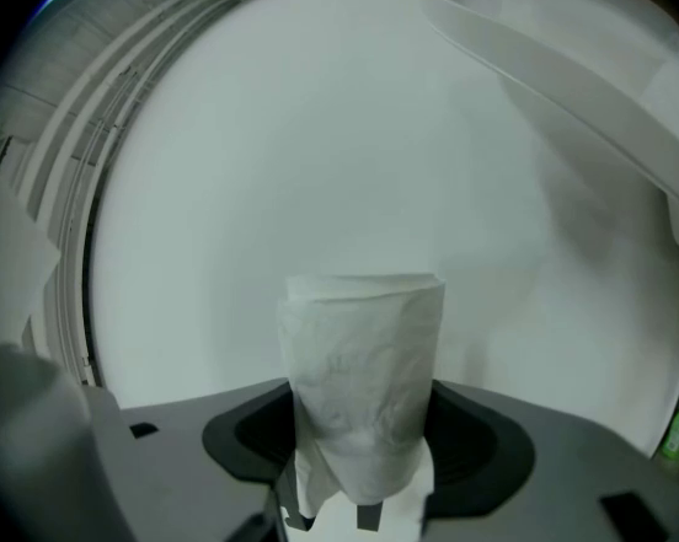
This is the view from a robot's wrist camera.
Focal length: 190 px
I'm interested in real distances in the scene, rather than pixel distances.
* **spatial distance point 422,149 to point 235,334:** 30.5 centimetres
* **Euclidean distance point 436,255 to point 292,135:** 22.8 centimetres
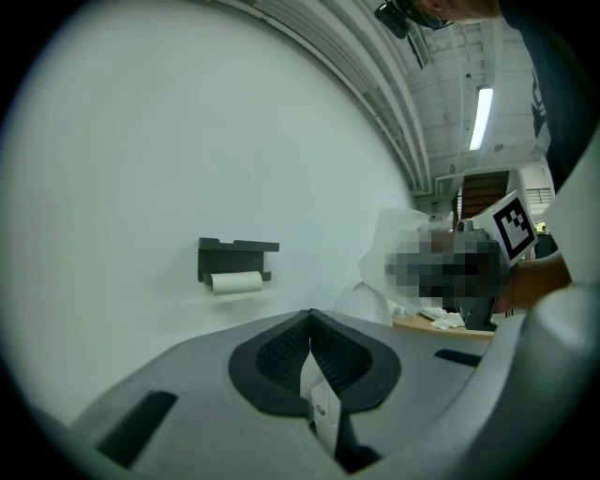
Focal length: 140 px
* **spatial distance point 429,200 to point 186,324:** 539.6 centimetres
* **Euclidean distance point 383,198 to point 356,205:** 57.5 centimetres
